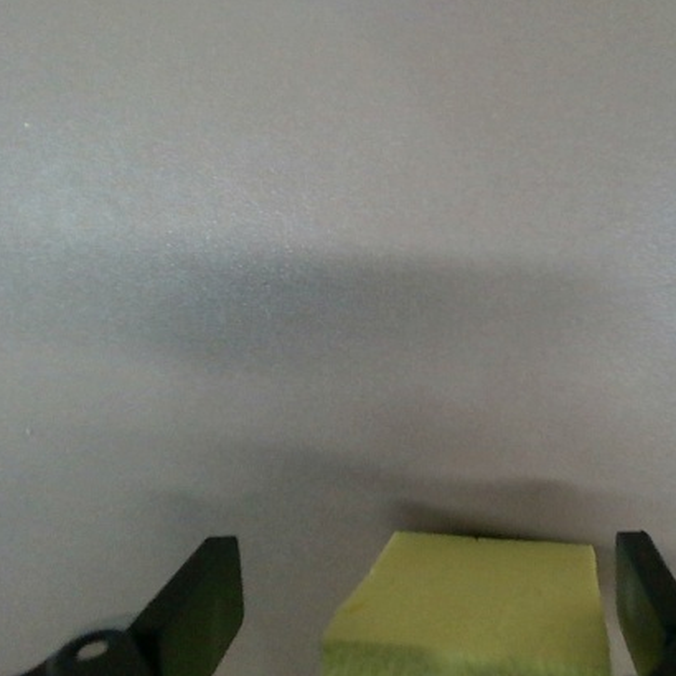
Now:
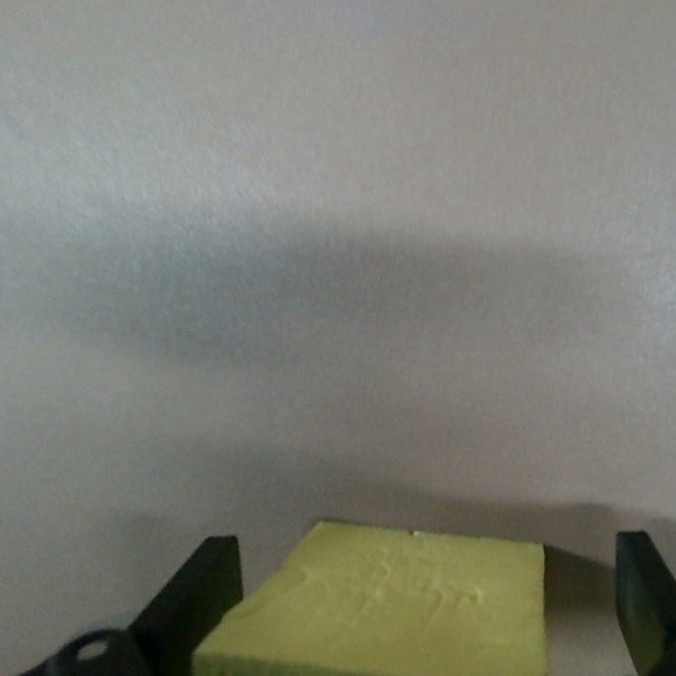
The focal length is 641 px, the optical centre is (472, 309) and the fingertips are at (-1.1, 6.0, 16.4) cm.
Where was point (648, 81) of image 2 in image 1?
[658, 136]
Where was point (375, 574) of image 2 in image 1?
[454, 575]
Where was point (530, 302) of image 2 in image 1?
[558, 327]
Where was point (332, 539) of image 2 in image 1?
[411, 546]
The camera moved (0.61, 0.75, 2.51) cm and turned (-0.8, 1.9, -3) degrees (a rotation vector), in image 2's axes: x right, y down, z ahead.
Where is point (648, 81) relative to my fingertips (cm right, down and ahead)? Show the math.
In image 1: (658, 136)
Lens distortion: small
Without the rotation = (658, 136) rotated by (0.8, -1.9, 3) degrees = (645, 137)
Shift in y = 137 - 81 = 56 px
Pixels from centre = 137 - 309 = -172 px
Depth = (focal length · move down - pixels from centre · move ahead) / shift = (641 · 0.75 - (-172) · 2.51) / 56 = (480.75 - (-431.72)) / 56 = 912.47 / 56 = 16.3 cm
Right of the camera = (x - centre x) · depth / focal length = (648 - 472) · 16.3 / 641 = 4.5 cm
Down from the camera = (y - centre y) · depth / focal length = (81 - 309) · 16.3 / 641 = -5.8 cm
From the fingertips = (right, down, depth) - fingertips = (4.5, -5.8, 16.3) - (-1.1, 6.0, 16.4) = (5.6, -11.8, -0.1) cm
Between the fingers? no
